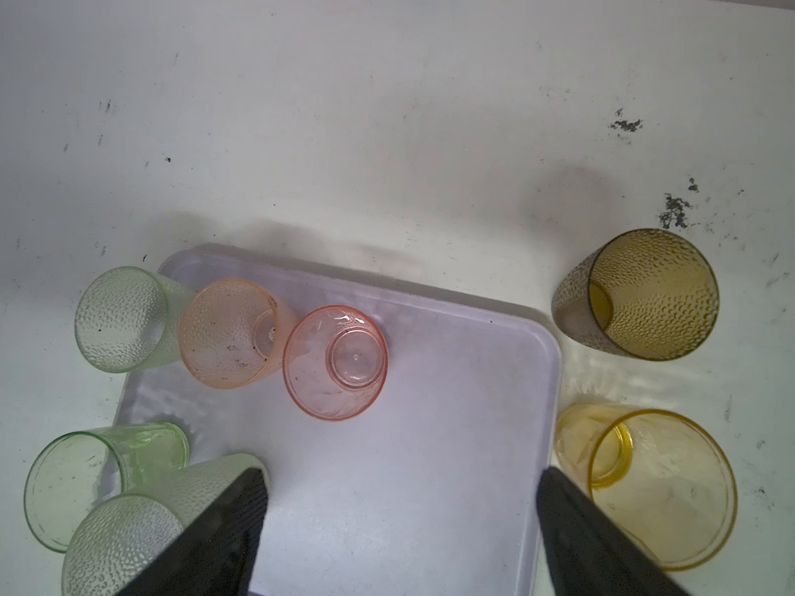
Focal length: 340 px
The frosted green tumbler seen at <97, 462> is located 32.5 centimeters from the end effector's fingertips.
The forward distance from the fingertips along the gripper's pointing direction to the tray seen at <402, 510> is 11.5 centimeters.
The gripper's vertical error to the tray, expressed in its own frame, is 19.6 centimeters down.
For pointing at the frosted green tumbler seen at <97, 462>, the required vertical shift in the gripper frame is down.
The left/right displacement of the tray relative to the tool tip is 0.2 centimeters right.
